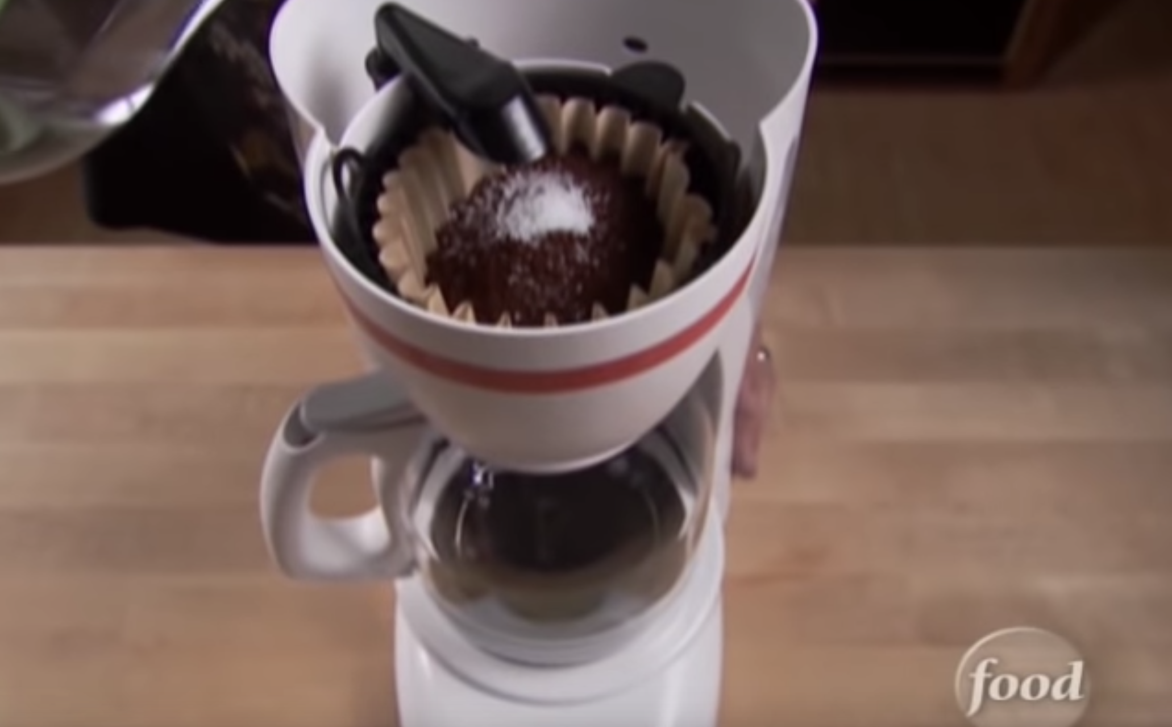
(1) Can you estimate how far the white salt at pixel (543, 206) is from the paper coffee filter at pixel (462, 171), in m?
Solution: 0.041 meters
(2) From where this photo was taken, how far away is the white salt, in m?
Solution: 0.789 meters
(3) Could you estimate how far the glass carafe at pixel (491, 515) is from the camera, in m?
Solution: 0.974 meters
